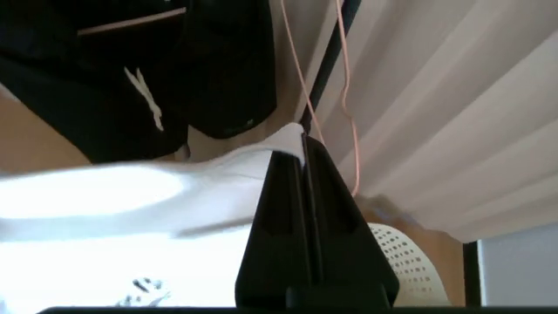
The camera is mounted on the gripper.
Depth reading at pixel (411, 164)?
[a] 102cm
[b] 364cm
[c] 193cm
=> [a]
How far apart are pixel (264, 79) and pixel (287, 38) in real space, point to point?
[a] 4cm
[b] 6cm
[c] 11cm
[d] 19cm
=> [c]
What's the range from the camera to pixel (41, 43)?
[a] 18cm
[b] 38cm
=> [b]
please estimate depth for pixel (414, 131)
[a] 55cm
[b] 86cm
=> [b]
how far away is pixel (411, 164) from pixel (41, 43)
[a] 105cm
[b] 62cm
[c] 37cm
=> [a]
